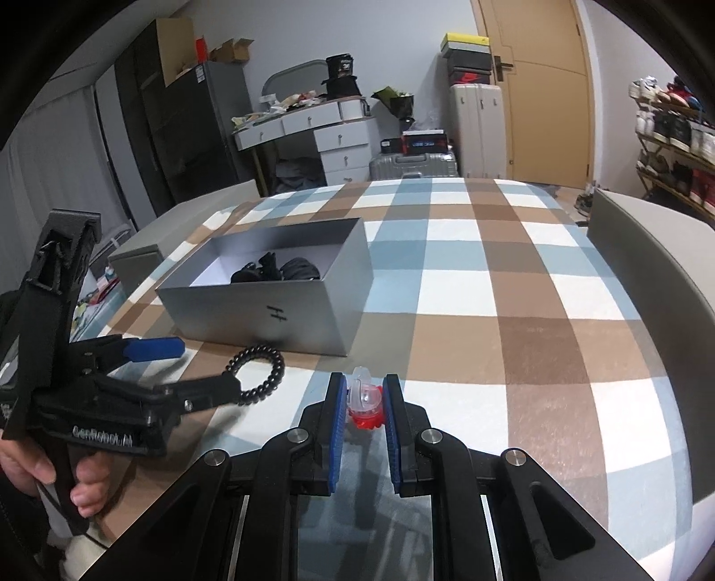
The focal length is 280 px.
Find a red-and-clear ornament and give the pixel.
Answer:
(367, 403)

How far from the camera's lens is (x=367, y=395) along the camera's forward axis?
0.374ft

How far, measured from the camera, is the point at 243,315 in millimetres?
188

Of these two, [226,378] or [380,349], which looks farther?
[380,349]

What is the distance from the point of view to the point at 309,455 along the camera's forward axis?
0.07 metres

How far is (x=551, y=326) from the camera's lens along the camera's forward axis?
175 millimetres

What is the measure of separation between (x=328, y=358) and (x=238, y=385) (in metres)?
0.07

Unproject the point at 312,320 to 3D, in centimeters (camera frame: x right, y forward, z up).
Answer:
(-3.4, 17.4, -0.6)

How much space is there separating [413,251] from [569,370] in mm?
195

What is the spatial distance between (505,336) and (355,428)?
4.71 inches

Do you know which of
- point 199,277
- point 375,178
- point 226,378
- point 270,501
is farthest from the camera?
point 375,178

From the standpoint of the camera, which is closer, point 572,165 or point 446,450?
point 446,450

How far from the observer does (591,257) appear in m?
0.23

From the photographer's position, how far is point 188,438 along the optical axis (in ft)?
0.50

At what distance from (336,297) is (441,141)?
1.38 meters

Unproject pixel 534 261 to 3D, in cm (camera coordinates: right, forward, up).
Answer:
(17.2, 24.0, 5.0)

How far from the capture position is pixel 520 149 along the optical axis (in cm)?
157.3

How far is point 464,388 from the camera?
155mm
